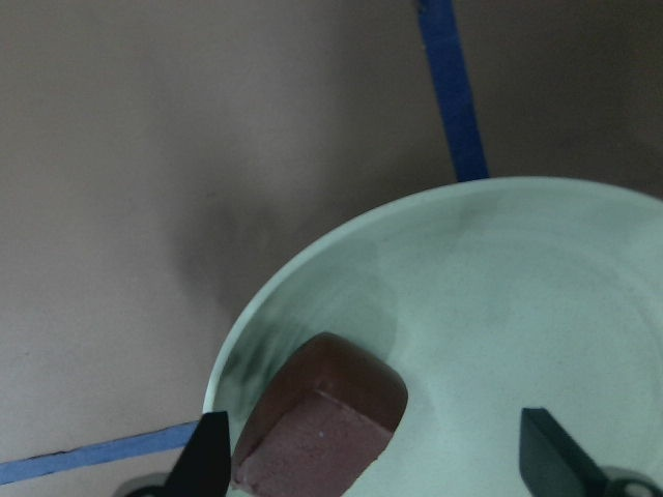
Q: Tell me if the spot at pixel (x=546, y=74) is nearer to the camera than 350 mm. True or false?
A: True
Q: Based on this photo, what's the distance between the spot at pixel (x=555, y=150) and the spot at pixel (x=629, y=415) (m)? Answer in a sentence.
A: As the crow flies, the spot at pixel (x=555, y=150) to the spot at pixel (x=629, y=415) is 0.107 m.
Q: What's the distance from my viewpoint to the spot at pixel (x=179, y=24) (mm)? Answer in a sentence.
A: From the lens, the spot at pixel (x=179, y=24) is about 142 mm away.
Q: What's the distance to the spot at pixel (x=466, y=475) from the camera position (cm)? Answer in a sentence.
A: The spot at pixel (x=466, y=475) is at a depth of 19.3 cm.
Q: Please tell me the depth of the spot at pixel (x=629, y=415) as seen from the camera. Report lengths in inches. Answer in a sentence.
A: The camera is separated from the spot at pixel (x=629, y=415) by 7.1 in.
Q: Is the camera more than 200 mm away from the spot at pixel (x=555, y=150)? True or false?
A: False
